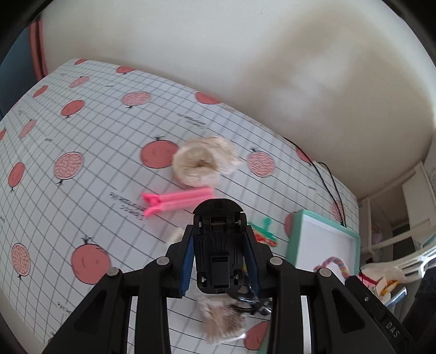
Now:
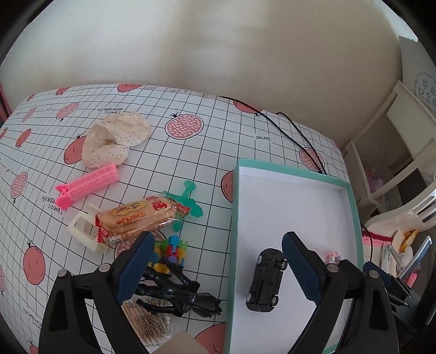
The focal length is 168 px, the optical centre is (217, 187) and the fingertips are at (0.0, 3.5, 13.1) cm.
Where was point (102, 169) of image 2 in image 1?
[201, 191]
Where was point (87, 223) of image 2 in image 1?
[179, 237]
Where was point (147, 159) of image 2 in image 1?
[235, 189]
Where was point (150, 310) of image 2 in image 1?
[237, 311]
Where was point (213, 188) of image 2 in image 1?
[279, 225]
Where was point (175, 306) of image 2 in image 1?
[254, 308]
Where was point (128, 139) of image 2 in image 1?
[228, 171]
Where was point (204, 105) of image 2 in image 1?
[275, 146]
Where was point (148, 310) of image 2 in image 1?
[236, 311]
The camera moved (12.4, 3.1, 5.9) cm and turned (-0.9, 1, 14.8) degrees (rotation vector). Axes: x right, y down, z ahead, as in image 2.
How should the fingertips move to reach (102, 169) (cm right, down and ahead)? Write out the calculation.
In image 1: (201, 191)
Lens distortion: too large to triangulate
Depth ≈ 17.9 cm
Right of the camera ≈ -14.8 cm
Down from the camera ≈ -2.2 cm
Offset = (right, down, depth) - fingertips = (-14.8, -2.2, 17.9) - (0.0, 3.5, 13.1) = (-14.8, -5.7, 4.8) cm
Would closing now pinch that exact spot? no
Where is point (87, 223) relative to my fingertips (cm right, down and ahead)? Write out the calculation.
In image 1: (179, 237)
Lens distortion: too large to triangulate
Depth ≈ 15.0 cm
Right of the camera ≈ -15.3 cm
Down from the camera ≈ 4.2 cm
Offset = (right, down, depth) - fingertips = (-15.3, 4.2, 15.0) - (0.0, 3.5, 13.1) = (-15.3, 0.7, 1.9) cm
Would closing now pinch that exact spot? no
